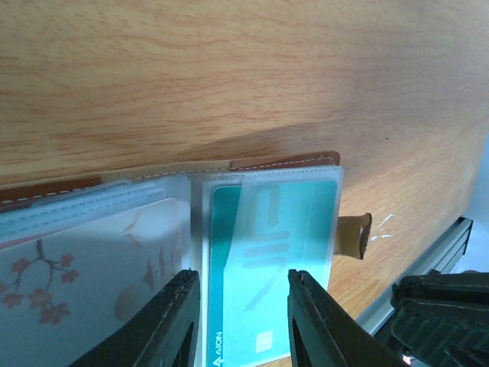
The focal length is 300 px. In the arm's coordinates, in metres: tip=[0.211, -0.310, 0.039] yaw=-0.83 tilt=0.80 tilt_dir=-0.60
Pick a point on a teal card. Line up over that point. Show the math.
Teal card: at (267, 252)
Where the gripper would land: (207, 264)
Error right in the picture ≈ 0.024 m
Error up in the picture ≈ -0.002 m
Picture right, in the arm's axes = (cos(yaw), sin(yaw)) = (cos(-0.83), sin(-0.83)) = (0.675, -0.738)
Picture up, in the arm's axes = (-sin(yaw), cos(yaw)) = (0.738, 0.675)
Move = error right * picture right + error up * picture up = 0.024 * (0.675, -0.738) + (-0.002) * (0.738, 0.675) = (0.015, -0.019) m
Goal = tip + move = (0.211, -0.310) + (0.015, -0.019) = (0.226, -0.329) m
Distance to move = sqrt(0.015^2 + (-0.019)^2) = 0.024 m
Already lined up (within 0.02 m)? 0.024 >= 0.02, so no
